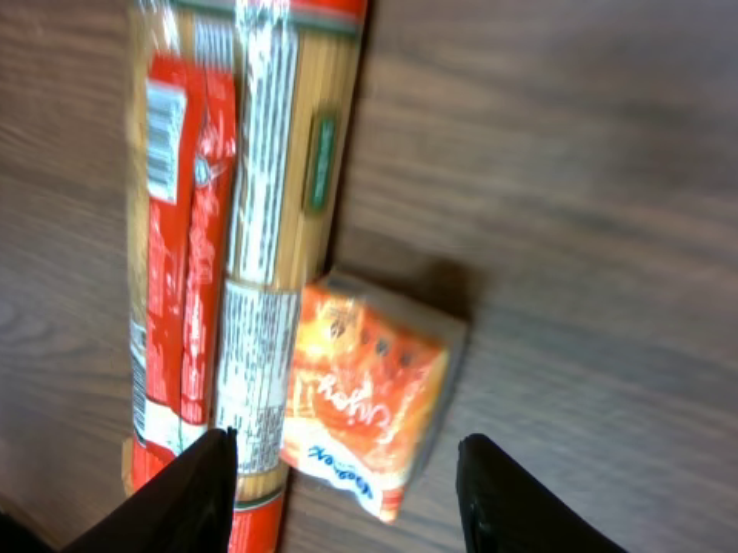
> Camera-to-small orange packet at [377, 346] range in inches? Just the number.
6.1
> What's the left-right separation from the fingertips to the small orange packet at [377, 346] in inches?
right by 0.3
